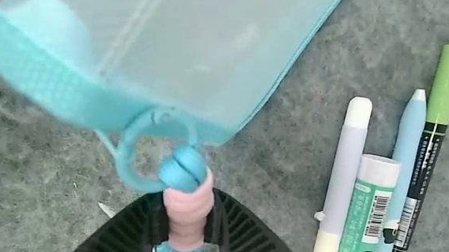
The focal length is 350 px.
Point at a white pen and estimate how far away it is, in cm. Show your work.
Pixel: (343, 183)
Edges: (327, 190), (351, 196)
Span in pixels = √((351 - 327)² + (196 - 190)²) = 25 px
True span ≈ 1.2 cm
Distance from the camera = focal length · true span / span in pixels = 350 · 1.2 / 25 = 16.8 cm
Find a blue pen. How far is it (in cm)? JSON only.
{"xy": [406, 168], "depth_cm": 18.5}
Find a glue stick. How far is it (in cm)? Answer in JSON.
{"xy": [365, 222], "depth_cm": 18.0}
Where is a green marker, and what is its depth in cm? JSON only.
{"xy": [438, 113], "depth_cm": 18.3}
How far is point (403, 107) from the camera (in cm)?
18.7
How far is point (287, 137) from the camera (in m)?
0.185
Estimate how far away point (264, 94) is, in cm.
17.9
